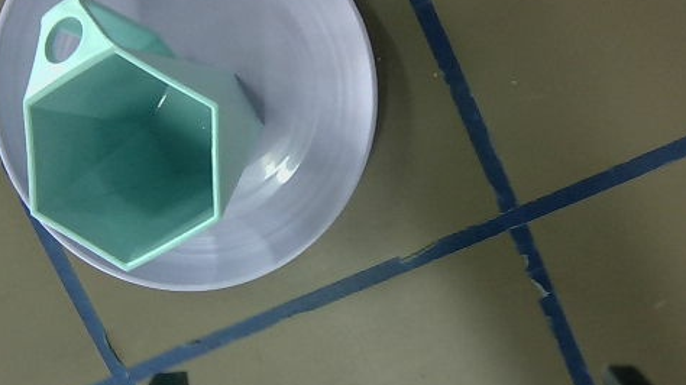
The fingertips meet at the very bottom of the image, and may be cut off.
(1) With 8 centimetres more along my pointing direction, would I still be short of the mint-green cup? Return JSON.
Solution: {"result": true}
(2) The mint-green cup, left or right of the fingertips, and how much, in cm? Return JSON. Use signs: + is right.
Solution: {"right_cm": -11.6}
